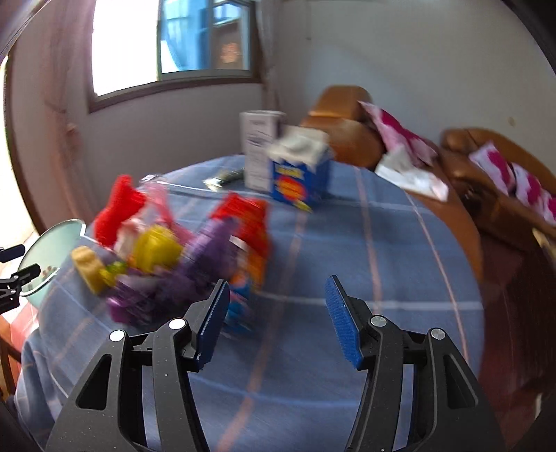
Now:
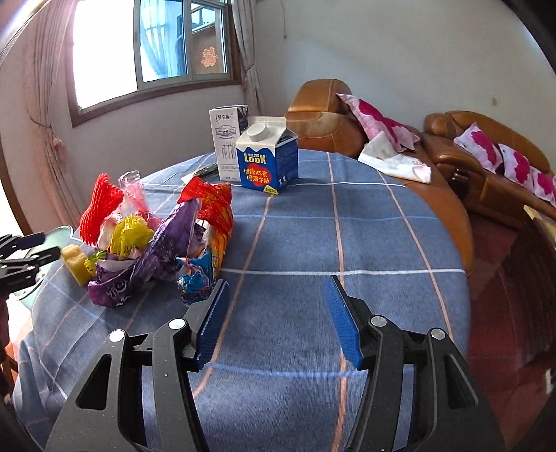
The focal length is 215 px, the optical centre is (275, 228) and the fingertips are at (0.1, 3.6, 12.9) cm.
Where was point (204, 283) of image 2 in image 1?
[244, 313]
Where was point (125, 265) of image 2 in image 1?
[150, 283]
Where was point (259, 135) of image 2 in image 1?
[296, 148]
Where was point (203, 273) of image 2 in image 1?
[244, 303]
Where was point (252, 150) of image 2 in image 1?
[286, 162]
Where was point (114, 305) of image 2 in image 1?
[137, 324]
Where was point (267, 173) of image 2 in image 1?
[301, 188]
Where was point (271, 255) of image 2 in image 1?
[307, 280]
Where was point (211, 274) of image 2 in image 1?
[251, 302]
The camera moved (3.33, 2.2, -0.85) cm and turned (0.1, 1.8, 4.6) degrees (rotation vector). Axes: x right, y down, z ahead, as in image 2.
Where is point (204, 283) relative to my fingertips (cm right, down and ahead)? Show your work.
In image 1: (244, 313)
Lens distortion: small
Without the rotation = (244, 313) rotated by (-0.1, -1.8, -4.6) degrees = (244, 316)
Shift in x = 244 - 204 = 40 px
Pixels from centre = 244 - 275 = -31 px
Depth = (focal length * move right - pixels from centre * move ahead) / shift = (215 * 3.33 - (-31) * (-0.85)) / 40 = (715.95 - 26.35) / 40 = 689.6 / 40 = 17.2 cm
Right of the camera ~ -6.0 cm
Down from the camera ~ 4.7 cm
From the fingertips = (right, down, depth) - fingertips = (-6.0, 4.7, 17.2) - (0.1, 3.6, 12.9) = (-6.1, 1.1, 4.3) cm
Is that point where the fingertips would close? no
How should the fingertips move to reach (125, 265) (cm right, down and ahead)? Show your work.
In image 1: (150, 283)
Lens distortion: large, but it mostly cancels out here
Without the rotation = (150, 283) rotated by (-0.1, -1.8, -4.6) degrees = (146, 295)
Shift in y = 295 - 265 = 30 px
Pixels from centre = 295 - 228 = 67 px
Depth = (focal length * move down - pixels from centre * move ahead) / shift = (215 * 2.2 - 67 * (-0.85)) / 30 = (473 - (-56.95)) / 30 = 529.95 / 30 = 17.7 cm
Right of the camera ~ -15.2 cm
Down from the camera ~ 3.8 cm
From the fingertips = (right, down, depth) - fingertips = (-15.2, 3.8, 17.7) - (0.1, 3.6, 12.9) = (-15.3, 0.2, 4.8) cm
Is that point where the fingertips would close? no
